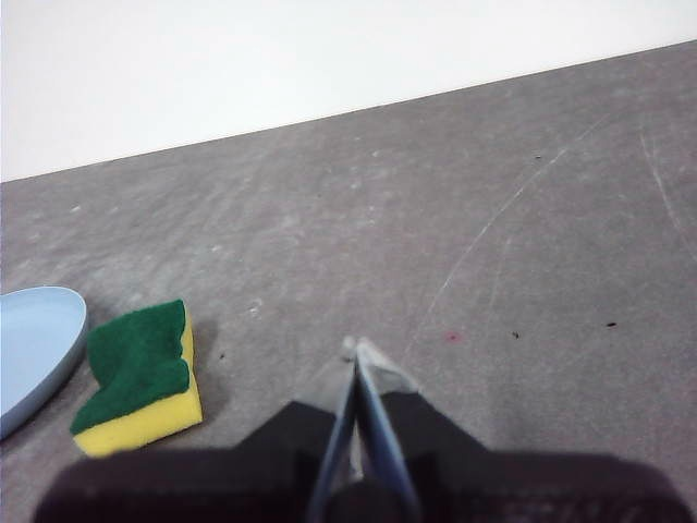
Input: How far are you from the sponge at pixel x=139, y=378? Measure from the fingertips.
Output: I'd put it at 20.7 centimeters.
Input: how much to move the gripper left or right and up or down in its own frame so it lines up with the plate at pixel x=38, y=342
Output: To line the gripper up with the plate at pixel x=38, y=342 in its own frame, it should move 25.8 centimeters to the left and 13.5 centimeters down.
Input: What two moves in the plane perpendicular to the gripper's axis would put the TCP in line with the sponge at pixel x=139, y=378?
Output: It's 12.8 centimeters to the left and 9.8 centimeters down.
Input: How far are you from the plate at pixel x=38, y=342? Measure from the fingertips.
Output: I'd put it at 37.4 centimeters.
